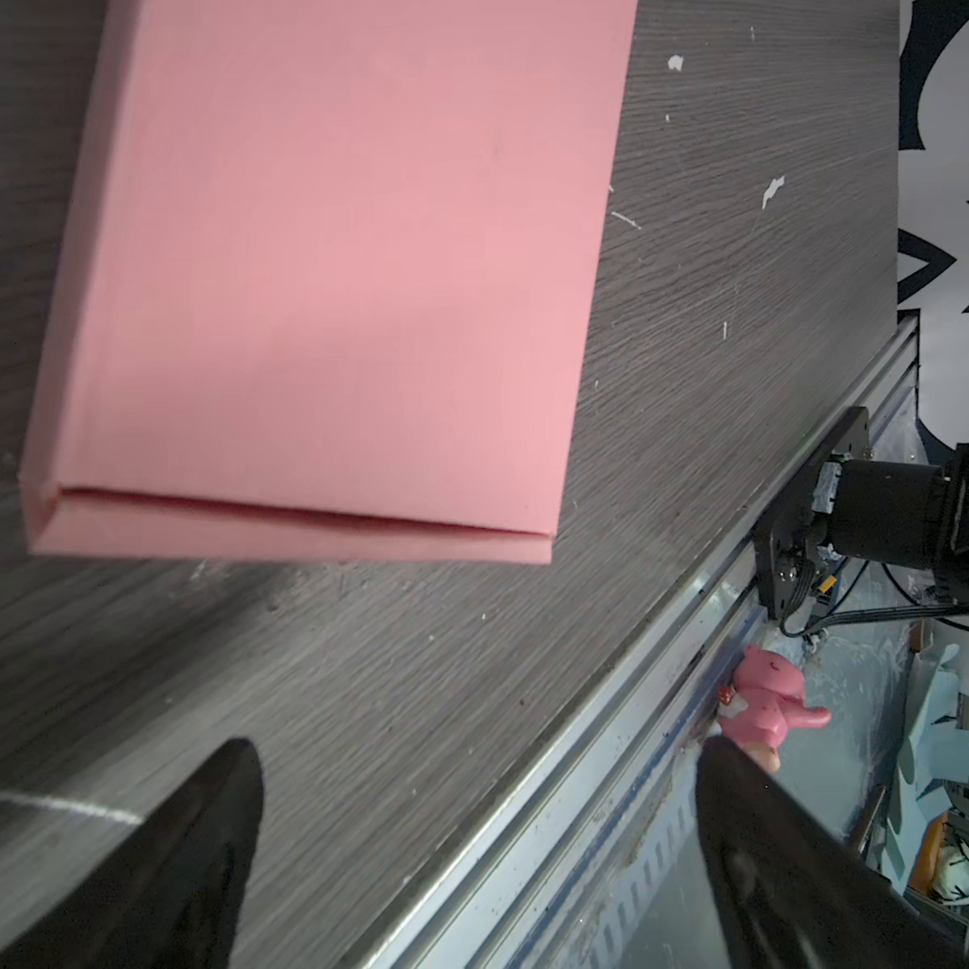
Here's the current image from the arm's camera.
Describe the move, relative to the hand, that would put the fingertips at the pink die-cut paper box blank. Round it.
0.03 metres left / 0.06 metres up / 0.03 metres forward.

